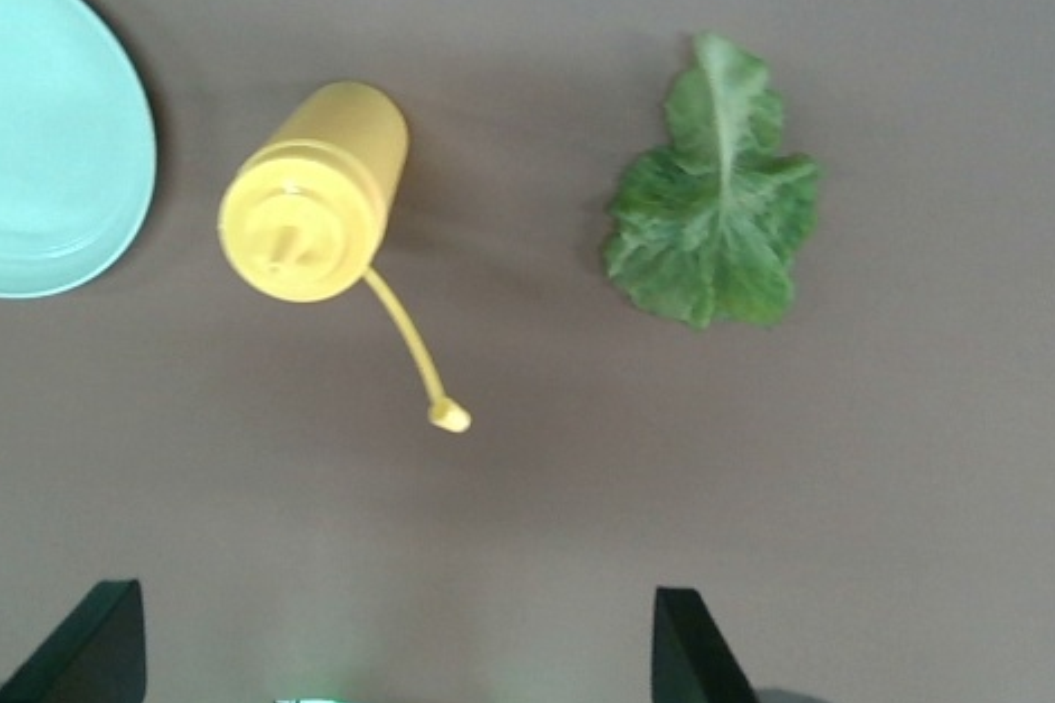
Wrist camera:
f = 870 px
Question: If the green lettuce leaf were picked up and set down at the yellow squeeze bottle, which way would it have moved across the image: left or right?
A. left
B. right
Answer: A

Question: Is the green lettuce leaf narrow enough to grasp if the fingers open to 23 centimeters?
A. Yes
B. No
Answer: A

